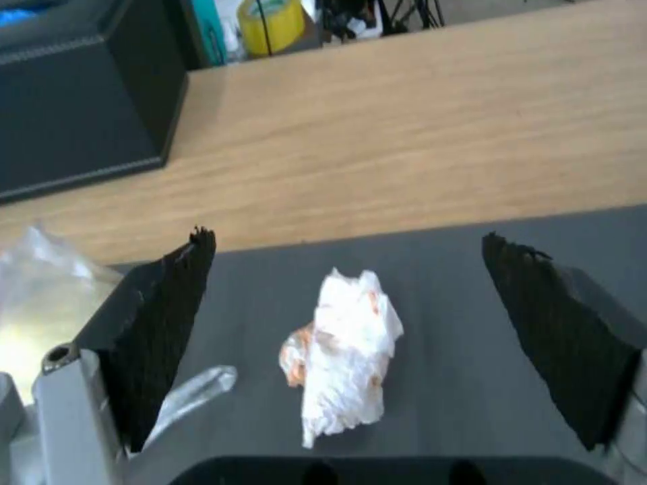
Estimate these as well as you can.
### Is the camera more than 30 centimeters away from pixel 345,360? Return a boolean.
False

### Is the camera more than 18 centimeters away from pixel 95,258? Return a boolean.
True

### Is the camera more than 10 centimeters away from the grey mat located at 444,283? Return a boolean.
True

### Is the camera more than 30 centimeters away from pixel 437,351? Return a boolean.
False

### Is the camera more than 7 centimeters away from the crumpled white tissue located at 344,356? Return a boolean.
True

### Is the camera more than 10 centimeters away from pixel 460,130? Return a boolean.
True

